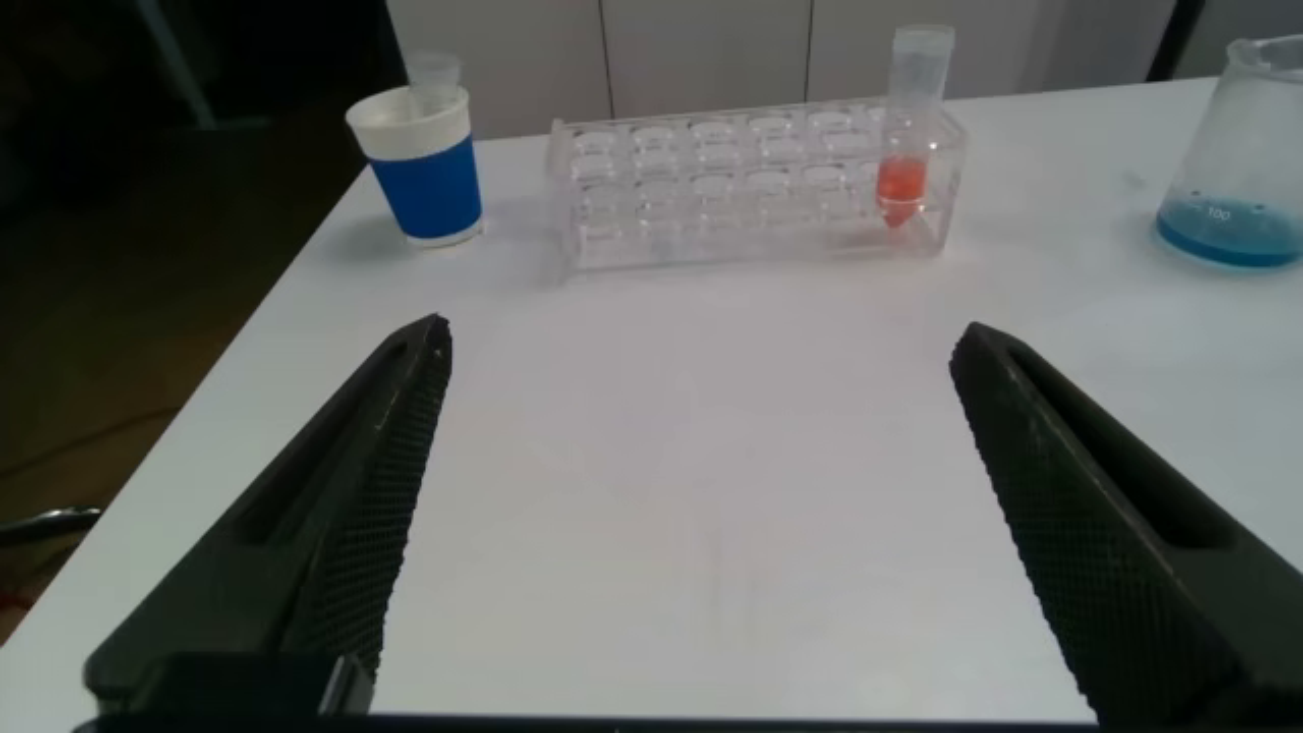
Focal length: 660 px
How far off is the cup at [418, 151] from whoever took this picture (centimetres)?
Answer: 41.1 centimetres
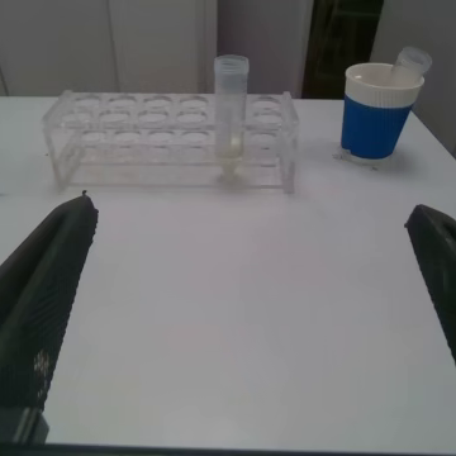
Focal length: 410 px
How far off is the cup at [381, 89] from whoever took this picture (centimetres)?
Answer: 39.6 centimetres
